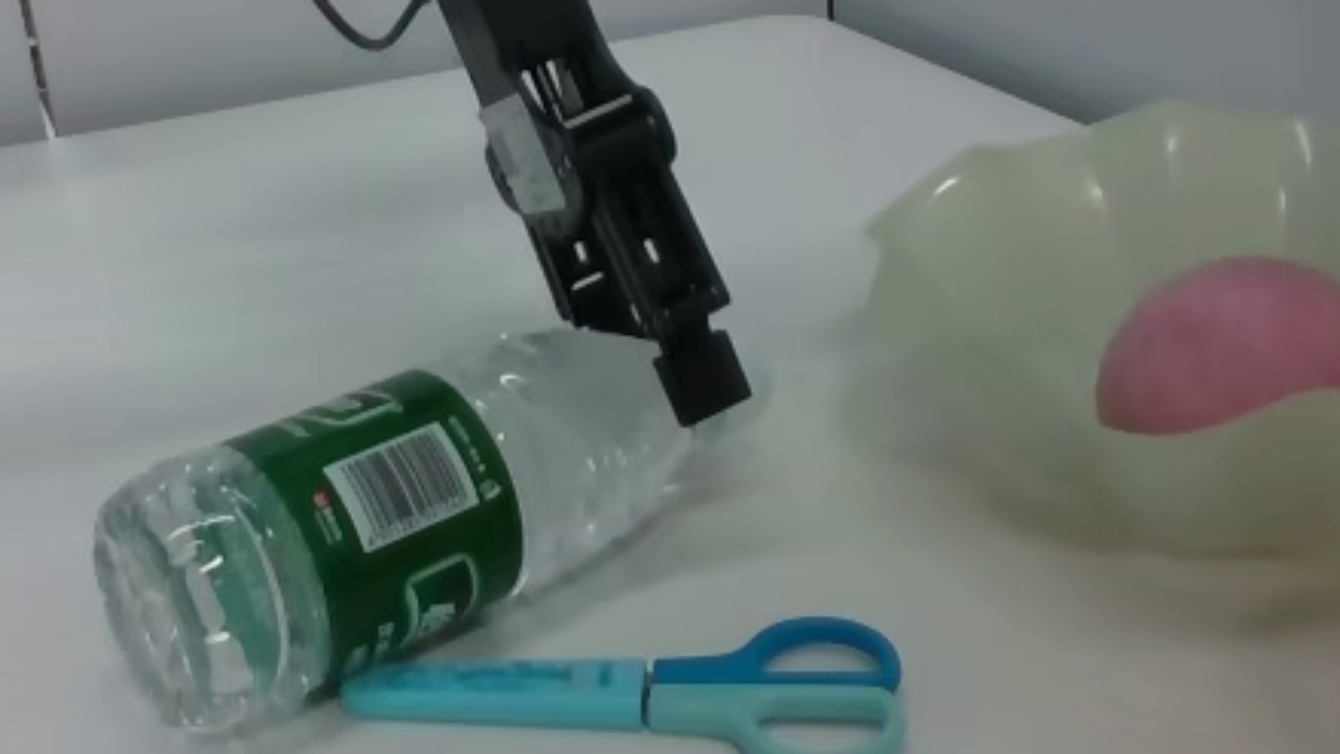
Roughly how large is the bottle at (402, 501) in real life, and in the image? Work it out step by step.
True span ~ 14.6 cm
Endpoints: (119, 641), (653, 377)
Span in the image = sqrt((653 - 119)**2 + (641 - 377)**2) = 596 px
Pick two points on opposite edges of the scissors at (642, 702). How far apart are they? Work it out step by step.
True span ~ 12.2 cm
Endpoints: (343, 702), (898, 702)
Span in the image = 898 - 343 = 555 px
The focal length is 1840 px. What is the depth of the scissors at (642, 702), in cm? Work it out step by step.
Depth = focal length * true span / span in the image = 1840 * 12.2 / 555 = 40.4 cm
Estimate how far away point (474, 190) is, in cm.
73.8
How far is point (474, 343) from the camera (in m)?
0.602
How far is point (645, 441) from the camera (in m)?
0.462
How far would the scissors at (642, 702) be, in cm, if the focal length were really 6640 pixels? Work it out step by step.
Depth = focal length * true span / span in the image = 6640 * 12.2 / 555 = 146.0 cm
